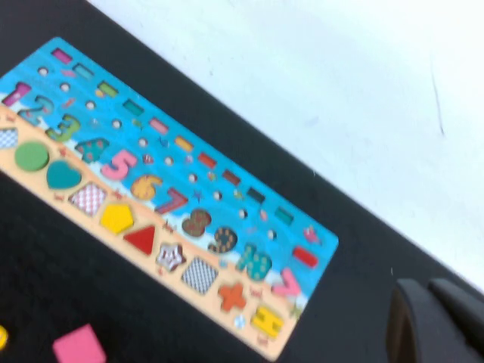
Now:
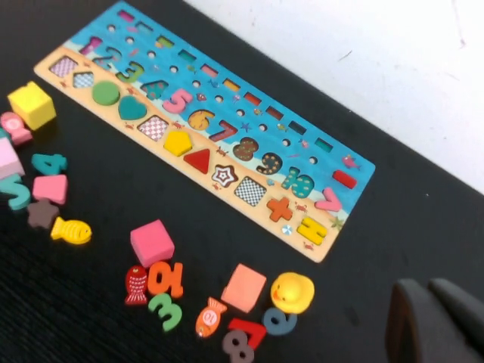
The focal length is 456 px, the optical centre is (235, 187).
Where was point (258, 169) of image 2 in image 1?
[209, 247]
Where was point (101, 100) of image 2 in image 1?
[26, 165]
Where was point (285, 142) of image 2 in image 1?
[242, 213]
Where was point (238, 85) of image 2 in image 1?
[191, 144]
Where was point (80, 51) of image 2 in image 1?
[3, 101]
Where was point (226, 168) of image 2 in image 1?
[173, 247]
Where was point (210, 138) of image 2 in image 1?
[156, 209]
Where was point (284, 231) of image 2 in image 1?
[236, 324]
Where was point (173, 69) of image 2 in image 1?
[116, 124]
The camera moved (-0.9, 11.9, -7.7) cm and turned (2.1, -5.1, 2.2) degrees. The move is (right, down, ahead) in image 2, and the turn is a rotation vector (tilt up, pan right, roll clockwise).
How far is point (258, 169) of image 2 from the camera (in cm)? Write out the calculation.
Match in image 1: (209, 247)
Lens distortion: small
Corrected for the turn = (209, 247) rotated by (-2.1, 5.1, -2.2) degrees = (252, 264)
Shift in y = 264 − 169 = 95 px
Pixels from centre = 264 − 187 = 77 px
Depth = (focal length × move down − pixels from centre × move ahead) ÷ shift = (456 × 11.9 − 77 × (-7.7)) ÷ 95 = (5426.4 − (-592.9)) ÷ 95 = 6019.3 ÷ 95 = 63.4 cm
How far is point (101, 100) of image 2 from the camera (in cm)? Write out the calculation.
Match in image 1: (26, 165)
Lens distortion: small
Corrected for the turn = (26, 165) rotated by (-2.1, 5.1, -2.2) degrees = (73, 189)
Shift in y = 189 − 100 = 89 px
Pixels from centre = 189 − 187 = 2 px
Depth = (focal length × move down − pixels from centre × move ahead) ÷ shift = (456 × 11.9 − 2 × (-7.7)) ÷ 89 = (5426.4 − (-15.4)) ÷ 89 = 5441.8 ÷ 89 = 61.1 cm
